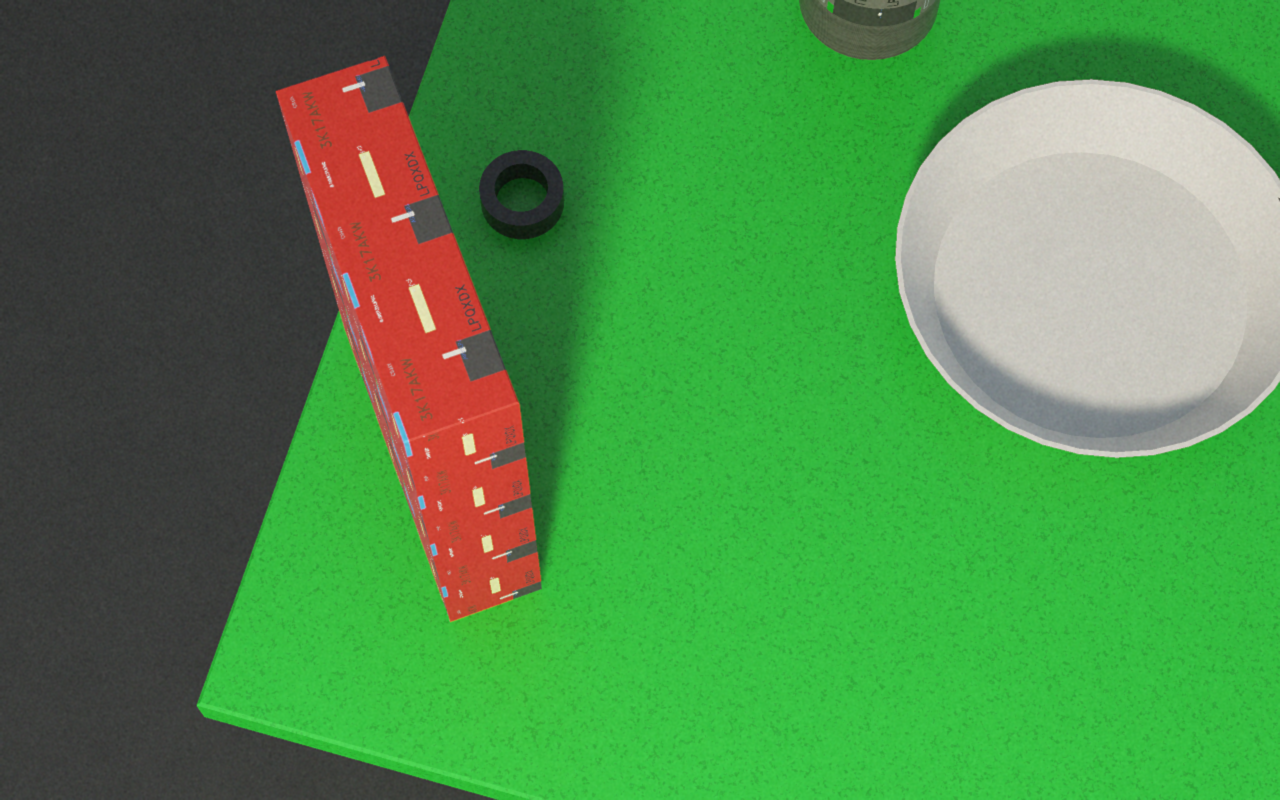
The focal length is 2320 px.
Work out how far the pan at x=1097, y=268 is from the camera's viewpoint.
approximately 4.5 ft

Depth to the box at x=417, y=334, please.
approximately 3.5 ft

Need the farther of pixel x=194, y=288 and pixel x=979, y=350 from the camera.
pixel x=194, y=288

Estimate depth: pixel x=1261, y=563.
approximately 4.3 ft

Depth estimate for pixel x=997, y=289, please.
approximately 4.5 ft

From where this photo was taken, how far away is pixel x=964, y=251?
approximately 4.5 ft

